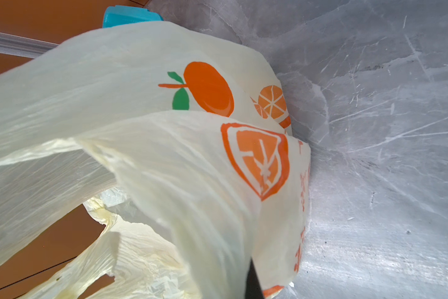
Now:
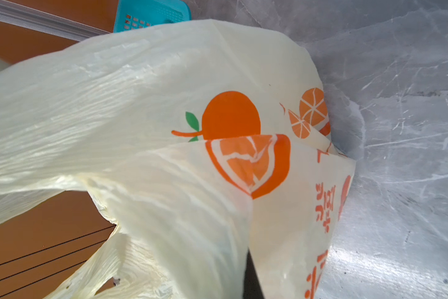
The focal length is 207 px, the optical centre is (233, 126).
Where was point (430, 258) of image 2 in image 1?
[393, 213]
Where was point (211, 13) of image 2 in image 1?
[188, 23]
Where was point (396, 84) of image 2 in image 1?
[348, 63]
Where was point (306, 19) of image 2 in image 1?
[269, 17]
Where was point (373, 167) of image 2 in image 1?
[337, 140]
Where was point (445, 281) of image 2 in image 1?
[407, 232]
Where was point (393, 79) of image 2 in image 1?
[345, 59]
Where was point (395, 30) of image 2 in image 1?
[342, 16]
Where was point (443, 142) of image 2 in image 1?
[390, 107]
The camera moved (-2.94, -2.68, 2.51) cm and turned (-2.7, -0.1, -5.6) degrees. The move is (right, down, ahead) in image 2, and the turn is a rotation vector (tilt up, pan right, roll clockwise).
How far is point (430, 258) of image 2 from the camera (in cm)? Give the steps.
In image 1: (393, 213)
Lens distortion: small, but non-square pixels can throw off triangulation
Estimated depth ≈ 20.5 cm
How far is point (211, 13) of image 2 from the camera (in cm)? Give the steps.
In image 1: (188, 23)
Lens distortion: small, but non-square pixels can throw off triangulation
Estimated depth ≈ 41.1 cm
